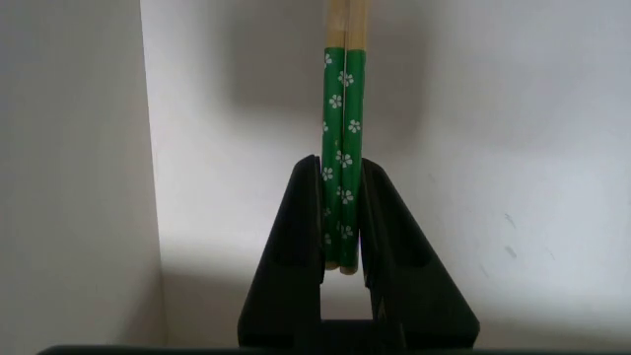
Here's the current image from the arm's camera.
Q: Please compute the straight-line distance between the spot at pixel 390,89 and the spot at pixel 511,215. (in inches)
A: Around 3.7 in
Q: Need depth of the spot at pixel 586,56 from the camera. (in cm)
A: Around 14.1 cm
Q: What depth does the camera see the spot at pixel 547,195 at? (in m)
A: Around 0.165 m
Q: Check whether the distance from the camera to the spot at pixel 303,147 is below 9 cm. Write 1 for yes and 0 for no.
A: 0
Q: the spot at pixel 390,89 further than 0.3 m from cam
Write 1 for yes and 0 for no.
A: 0
